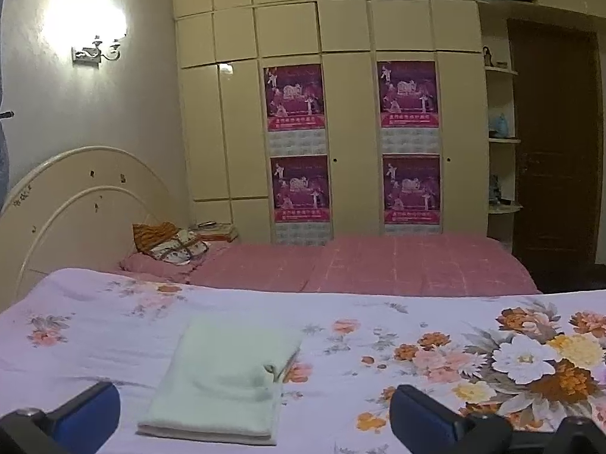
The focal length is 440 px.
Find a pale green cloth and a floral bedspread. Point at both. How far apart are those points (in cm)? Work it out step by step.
Pale green cloth: at (219, 391), depth ≈ 63.2 cm
Floral bedspread: at (358, 348), depth ≈ 74.4 cm
Gap across the image ≈ 23.2 cm
Depth gap = 74.4 - 63.2 = 11.2 cm
Straight-line distance = √(gap across the image² + depth gap²) = √(23.2² + 11.2²) = 25.8 cm
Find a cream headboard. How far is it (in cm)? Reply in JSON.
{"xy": [74, 211], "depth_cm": 181.5}
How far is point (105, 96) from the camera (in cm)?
206.5
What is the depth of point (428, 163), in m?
2.726
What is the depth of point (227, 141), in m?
2.955
